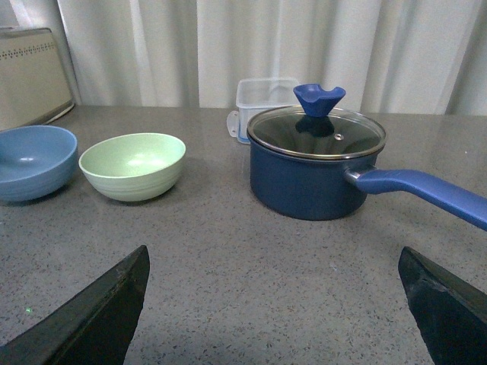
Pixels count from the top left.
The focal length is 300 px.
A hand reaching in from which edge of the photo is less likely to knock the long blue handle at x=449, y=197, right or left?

left

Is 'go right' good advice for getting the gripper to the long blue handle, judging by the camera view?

yes

